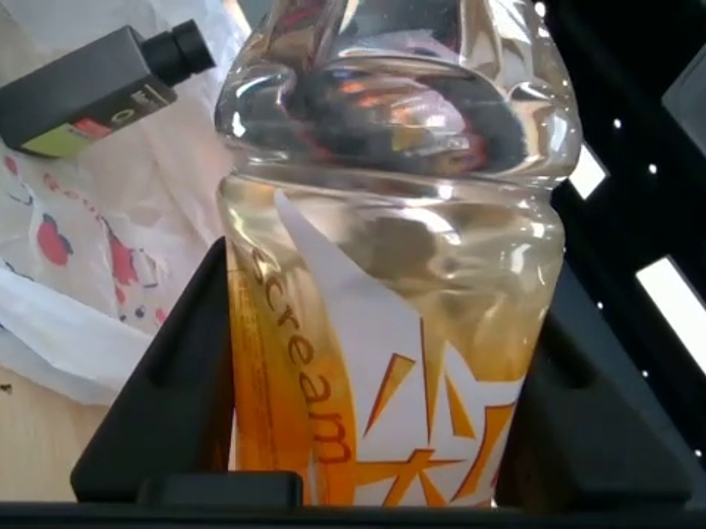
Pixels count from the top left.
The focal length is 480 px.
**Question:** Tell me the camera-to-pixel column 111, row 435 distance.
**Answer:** 68 millimeters.

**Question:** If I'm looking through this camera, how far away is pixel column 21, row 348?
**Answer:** 199 millimeters.

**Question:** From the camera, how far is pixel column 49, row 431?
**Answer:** 217 millimeters.

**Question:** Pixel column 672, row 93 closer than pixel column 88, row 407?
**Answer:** Nope.

